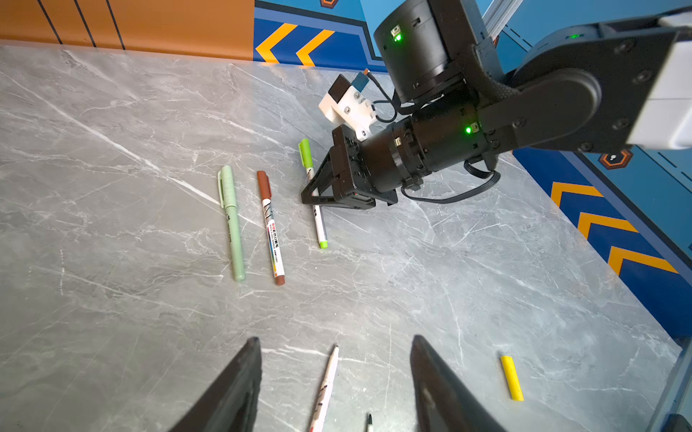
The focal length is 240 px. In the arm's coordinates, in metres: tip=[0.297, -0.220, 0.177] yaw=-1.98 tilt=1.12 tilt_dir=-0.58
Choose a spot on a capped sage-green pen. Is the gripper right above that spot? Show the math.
Capped sage-green pen: pixel (232, 224)
Spot straight below the gripper: (280, 377)
Error right in the picture ~ -0.072 m
Error up in the picture ~ 0.131 m
Picture right, in the arm's axes = (cos(yaw), sin(yaw)) = (cos(-1.98), sin(-1.98)) = (-0.398, -0.917)
Picture up, in the arm's axes = (-sin(yaw), cos(yaw)) = (0.917, -0.398)
Move = error right * picture right + error up * picture up = -0.072 * (-0.398, -0.917) + 0.131 * (0.917, -0.398) = (0.149, 0.014) m
Target = tip + move = (0.297, -0.220) + (0.149, 0.014) = (0.446, -0.206) m
Distance to move = sqrt(0.149**2 + 0.014**2) = 0.150 m
Lined up (within 0.02 m)? 0.150 >= 0.02, so no
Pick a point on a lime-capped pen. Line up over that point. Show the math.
Lime-capped pen: pixel (320, 224)
Spot straight below the gripper: (280, 377)
Error right in the picture ~ 0.026 m
Error up in the picture ~ 0.151 m
Picture right, in the arm's axes = (cos(yaw), sin(yaw)) = (cos(-1.98), sin(-1.98)) = (-0.398, -0.917)
Picture up, in the arm's axes = (-sin(yaw), cos(yaw)) = (0.917, -0.398)
Move = error right * picture right + error up * picture up = 0.026 * (-0.398, -0.917) + 0.151 * (0.917, -0.398) = (0.128, -0.084) m
Target = tip + move = (0.297, -0.220) + (0.128, -0.084) = (0.425, -0.304) m
Distance to move = sqrt(0.128**2 + (-0.084)**2) = 0.153 m
Lined up already (within 0.02 m)? 0.153 >= 0.02, so no
